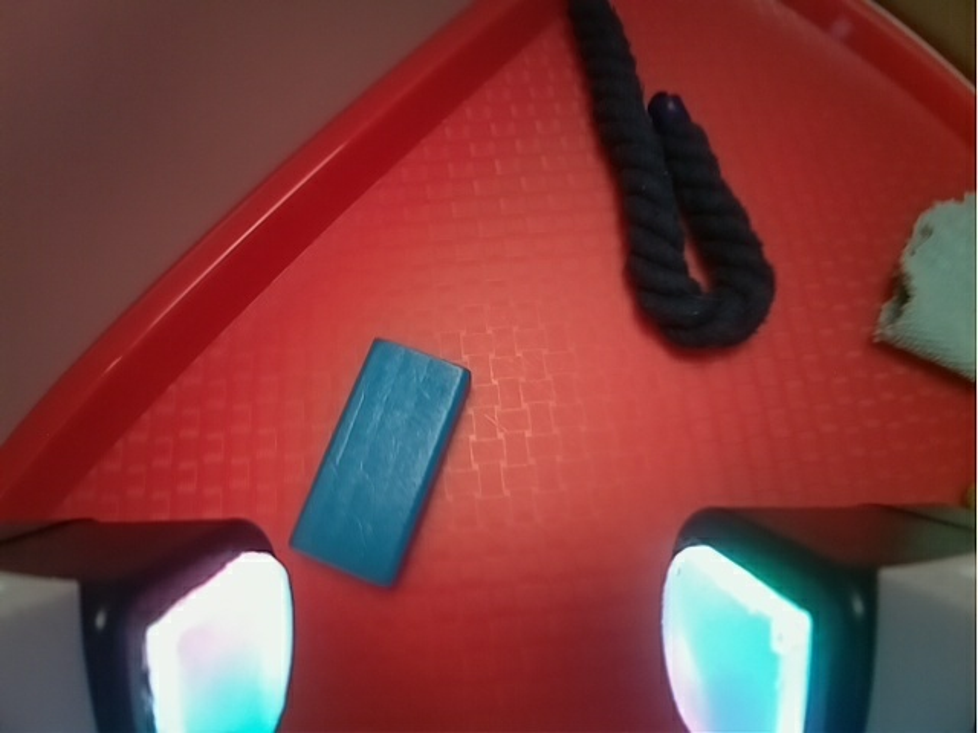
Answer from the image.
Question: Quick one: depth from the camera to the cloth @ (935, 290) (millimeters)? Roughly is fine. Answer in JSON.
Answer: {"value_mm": 157}

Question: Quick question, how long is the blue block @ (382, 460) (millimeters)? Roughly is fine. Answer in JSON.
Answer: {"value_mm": 62}

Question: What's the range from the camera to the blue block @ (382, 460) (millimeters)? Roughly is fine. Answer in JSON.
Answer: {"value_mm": 138}

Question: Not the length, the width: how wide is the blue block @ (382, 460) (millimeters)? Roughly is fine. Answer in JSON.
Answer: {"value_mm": 30}

